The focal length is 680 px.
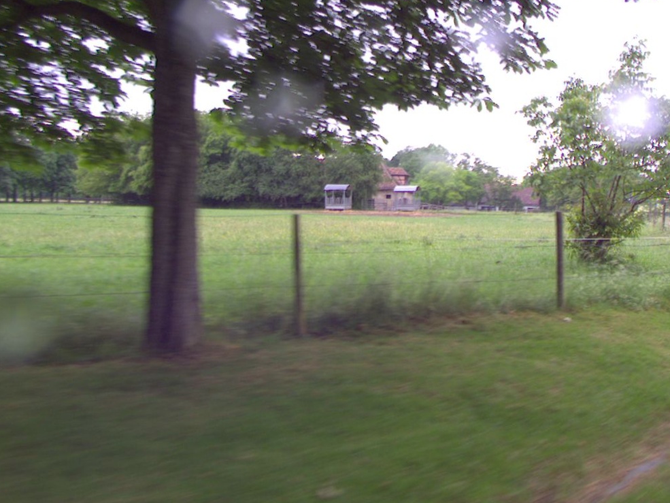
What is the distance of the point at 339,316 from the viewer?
8084 mm

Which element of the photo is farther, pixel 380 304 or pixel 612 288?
pixel 612 288

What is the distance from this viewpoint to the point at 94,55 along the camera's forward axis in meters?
10.1

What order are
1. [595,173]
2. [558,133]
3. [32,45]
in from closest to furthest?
1. [32,45]
2. [595,173]
3. [558,133]

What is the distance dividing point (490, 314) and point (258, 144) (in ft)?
14.1

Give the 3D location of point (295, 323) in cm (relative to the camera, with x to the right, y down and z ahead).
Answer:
(-44, 79, 782)

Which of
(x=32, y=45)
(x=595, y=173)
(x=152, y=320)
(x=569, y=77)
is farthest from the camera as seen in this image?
(x=569, y=77)

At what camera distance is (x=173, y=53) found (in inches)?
257

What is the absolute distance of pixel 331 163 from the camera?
253ft

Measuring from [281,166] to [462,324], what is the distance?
70881mm

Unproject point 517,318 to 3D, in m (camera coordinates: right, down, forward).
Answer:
(2.25, 0.78, 8.24)

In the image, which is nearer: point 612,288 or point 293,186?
point 612,288

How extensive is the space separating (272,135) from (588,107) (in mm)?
6282

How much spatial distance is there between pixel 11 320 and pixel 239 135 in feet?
13.7

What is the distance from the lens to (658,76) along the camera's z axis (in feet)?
40.5

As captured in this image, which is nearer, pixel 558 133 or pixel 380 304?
pixel 380 304

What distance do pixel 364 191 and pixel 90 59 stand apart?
228 ft

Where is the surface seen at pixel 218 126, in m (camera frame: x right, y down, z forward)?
(-1.79, -1.87, 10.47)

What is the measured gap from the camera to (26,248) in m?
17.2

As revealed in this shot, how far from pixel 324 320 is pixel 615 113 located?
8309 millimetres

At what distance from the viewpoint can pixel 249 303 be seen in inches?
329

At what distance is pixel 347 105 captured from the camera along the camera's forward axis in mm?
7798

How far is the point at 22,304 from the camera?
855 centimetres
